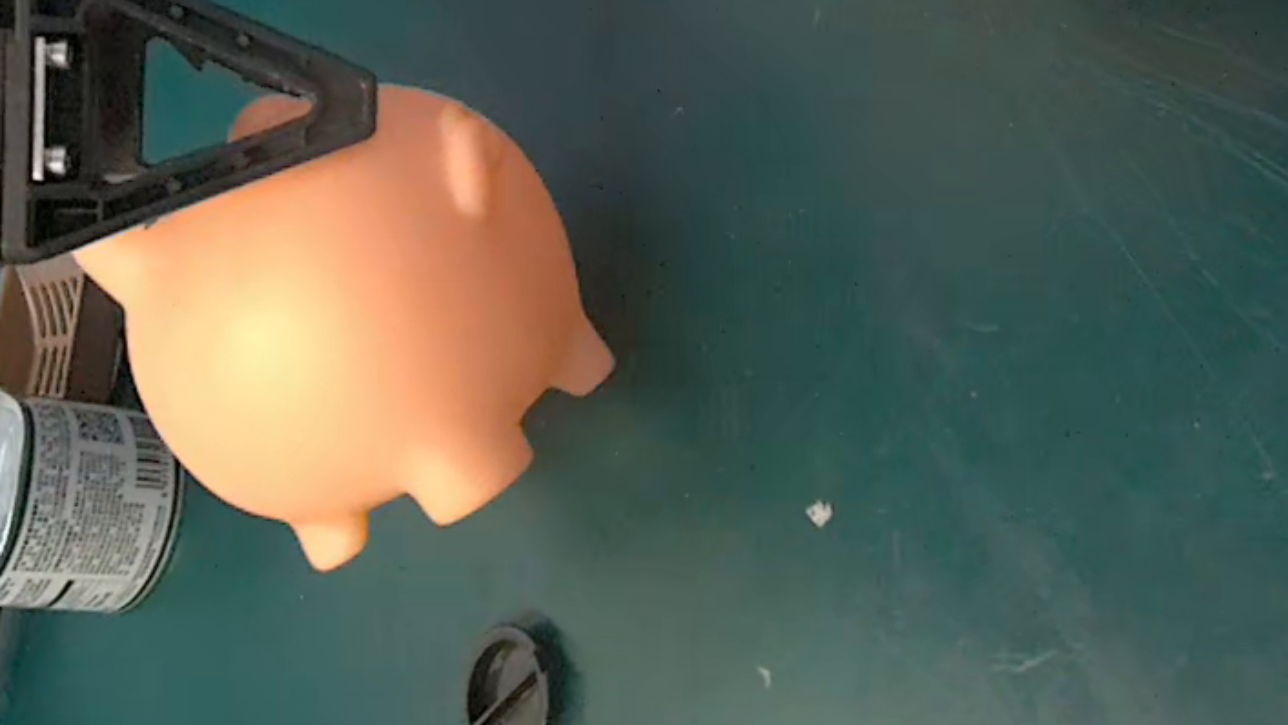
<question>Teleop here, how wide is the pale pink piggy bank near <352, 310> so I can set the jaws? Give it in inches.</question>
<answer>4.2 inches.</answer>
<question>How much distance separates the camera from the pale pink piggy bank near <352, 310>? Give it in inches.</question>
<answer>11.2 inches.</answer>
